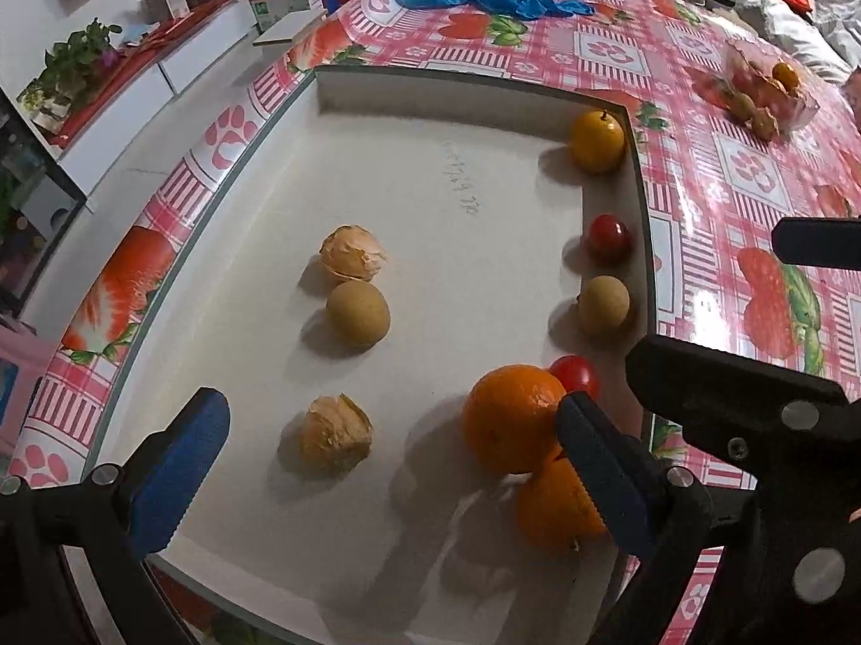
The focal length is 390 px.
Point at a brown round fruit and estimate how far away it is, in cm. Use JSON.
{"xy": [356, 306], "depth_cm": 15.5}
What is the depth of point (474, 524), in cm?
12.7
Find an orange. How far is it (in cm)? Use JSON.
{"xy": [508, 419], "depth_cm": 11.8}
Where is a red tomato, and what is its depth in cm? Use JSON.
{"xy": [572, 370], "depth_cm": 13.4}
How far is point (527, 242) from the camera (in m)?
0.189
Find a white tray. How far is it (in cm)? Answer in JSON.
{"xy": [402, 554], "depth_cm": 12.4}
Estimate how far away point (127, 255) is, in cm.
17.9
